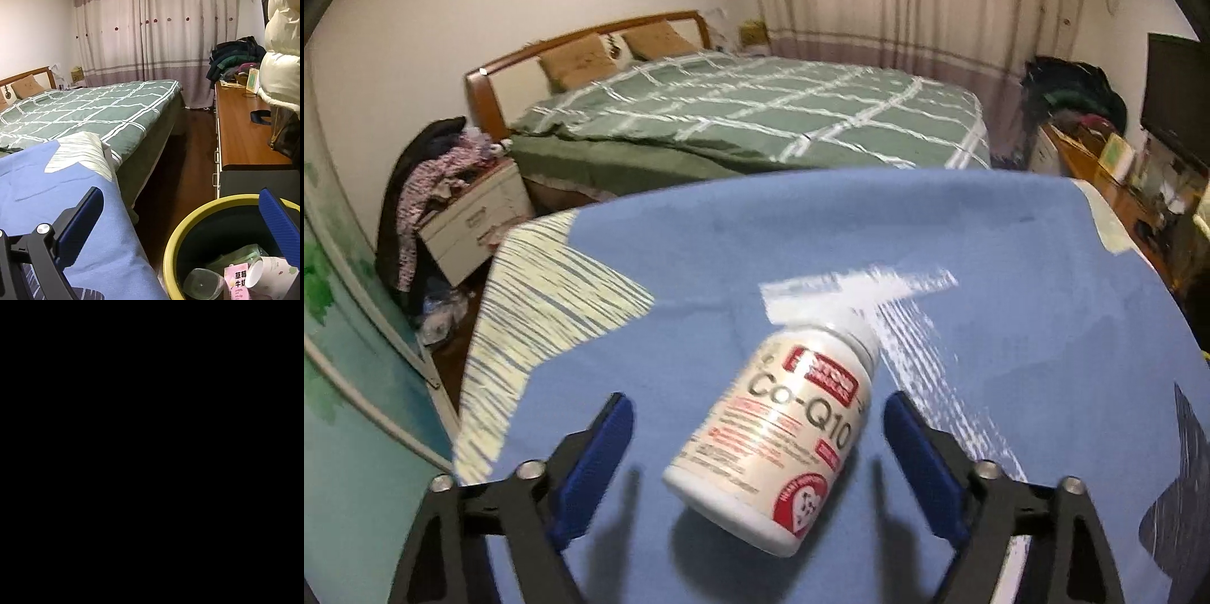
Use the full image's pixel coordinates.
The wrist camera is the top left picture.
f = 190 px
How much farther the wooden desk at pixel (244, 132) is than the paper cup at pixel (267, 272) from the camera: 57.8 centimeters.
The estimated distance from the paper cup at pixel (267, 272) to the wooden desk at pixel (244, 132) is 68.1 centimeters.
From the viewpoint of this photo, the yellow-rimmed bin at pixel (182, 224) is 25.7 centimeters away.
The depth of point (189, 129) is 242.9 centimeters.
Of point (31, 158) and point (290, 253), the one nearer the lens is point (290, 253).
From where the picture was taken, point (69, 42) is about 298.1 centimeters away.
